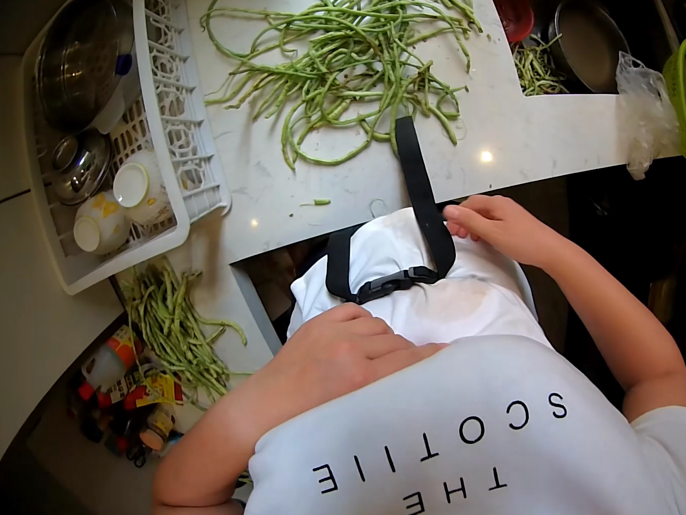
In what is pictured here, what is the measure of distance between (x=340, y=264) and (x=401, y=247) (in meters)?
0.076

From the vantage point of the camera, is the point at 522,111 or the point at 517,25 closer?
the point at 522,111

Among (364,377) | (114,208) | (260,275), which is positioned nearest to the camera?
(364,377)

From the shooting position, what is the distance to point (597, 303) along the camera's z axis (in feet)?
0.797

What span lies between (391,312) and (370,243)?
0.382 ft

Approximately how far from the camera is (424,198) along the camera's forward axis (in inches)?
14.98

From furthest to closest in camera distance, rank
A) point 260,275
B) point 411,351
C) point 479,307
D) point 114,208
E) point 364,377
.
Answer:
point 260,275, point 114,208, point 479,307, point 411,351, point 364,377

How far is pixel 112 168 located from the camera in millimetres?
431

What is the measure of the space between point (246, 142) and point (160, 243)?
210mm

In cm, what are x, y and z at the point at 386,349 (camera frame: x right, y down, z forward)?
(3.0, 6.5, 21.0)

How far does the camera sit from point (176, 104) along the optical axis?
1.307 feet

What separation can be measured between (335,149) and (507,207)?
0.265m

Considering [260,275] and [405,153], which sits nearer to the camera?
[405,153]

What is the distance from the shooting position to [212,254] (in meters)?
0.519

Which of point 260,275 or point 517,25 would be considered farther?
point 260,275

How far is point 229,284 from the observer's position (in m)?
0.536

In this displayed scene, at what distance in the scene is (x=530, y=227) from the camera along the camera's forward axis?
27.4 cm

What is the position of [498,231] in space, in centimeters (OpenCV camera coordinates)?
(15.6, -2.7, 28.4)

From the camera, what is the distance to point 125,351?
20.26 inches

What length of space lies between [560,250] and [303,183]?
36.9cm

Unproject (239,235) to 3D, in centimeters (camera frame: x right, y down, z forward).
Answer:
(-17.6, -3.8, 50.3)

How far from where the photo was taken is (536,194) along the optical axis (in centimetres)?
109.5

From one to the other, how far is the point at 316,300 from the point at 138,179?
0.295 metres
